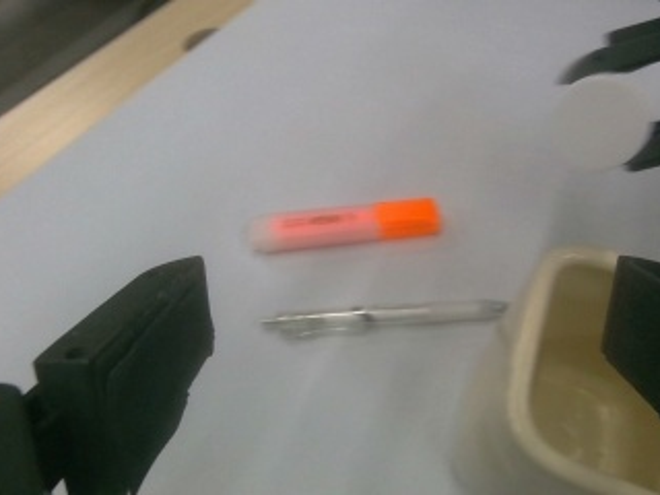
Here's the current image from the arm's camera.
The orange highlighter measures 0.9 inches across.
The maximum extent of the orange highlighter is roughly 4.7 inches.
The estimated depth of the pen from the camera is 9.9 inches.
